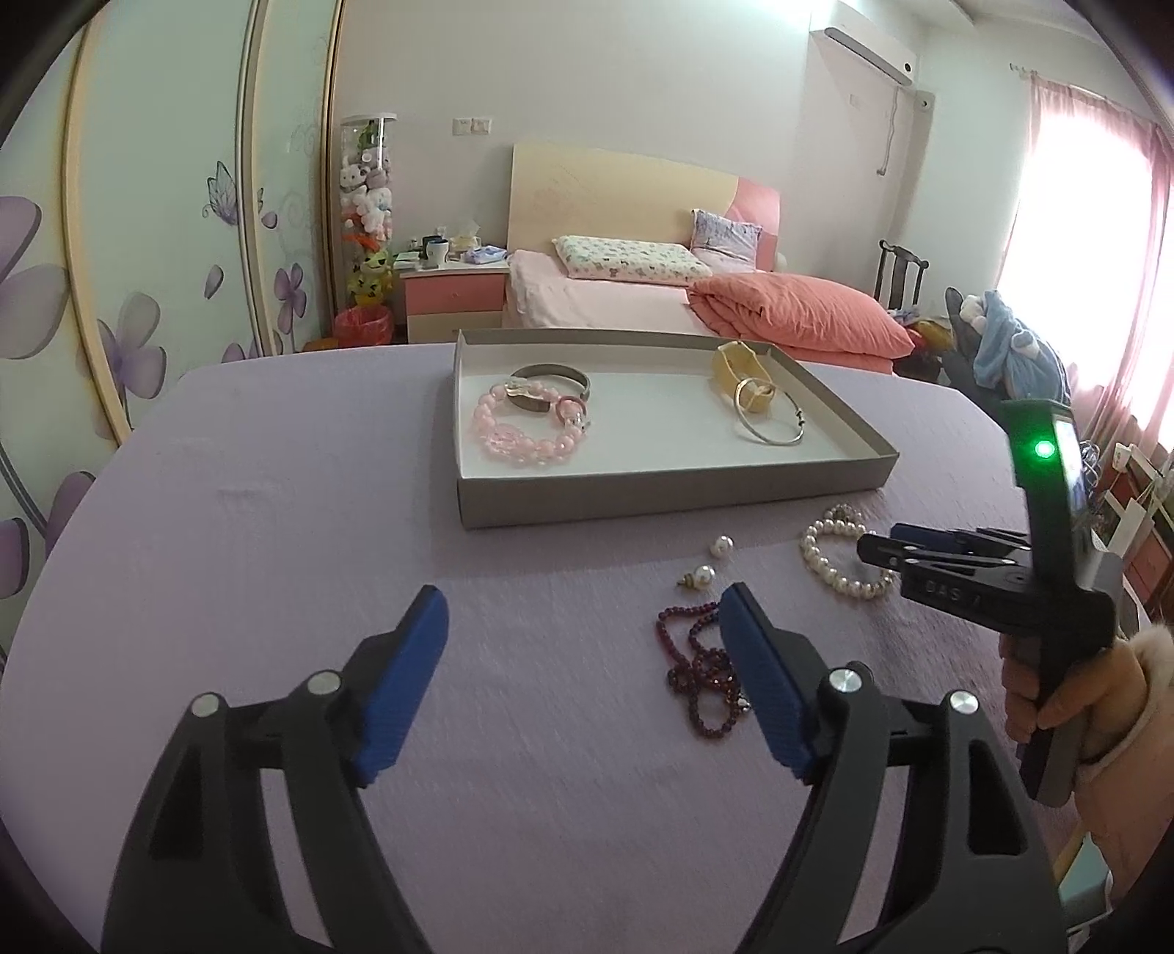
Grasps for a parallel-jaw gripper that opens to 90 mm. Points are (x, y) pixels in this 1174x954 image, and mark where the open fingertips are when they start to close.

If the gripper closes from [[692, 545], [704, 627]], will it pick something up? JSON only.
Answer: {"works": true}

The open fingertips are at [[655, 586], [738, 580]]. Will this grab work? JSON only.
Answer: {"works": false, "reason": "slips"}

